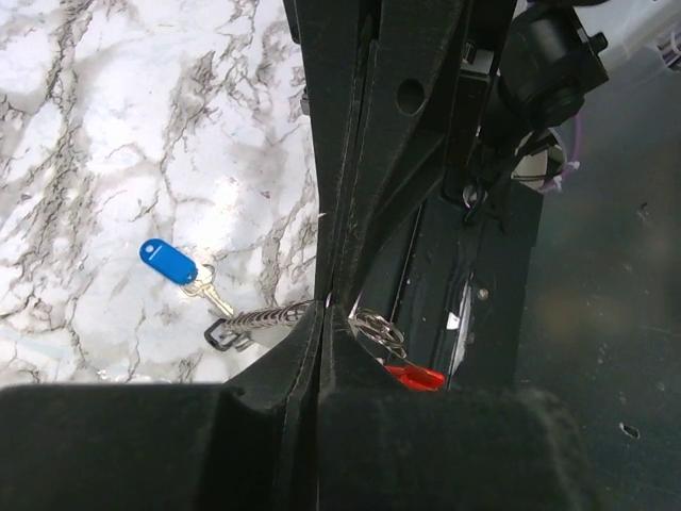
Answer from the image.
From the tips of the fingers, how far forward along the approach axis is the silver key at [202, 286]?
0.12 metres more.
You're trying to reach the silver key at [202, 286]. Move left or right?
Easy: left.
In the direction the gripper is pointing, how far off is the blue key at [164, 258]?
0.13 metres.
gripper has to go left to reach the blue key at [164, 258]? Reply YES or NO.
YES
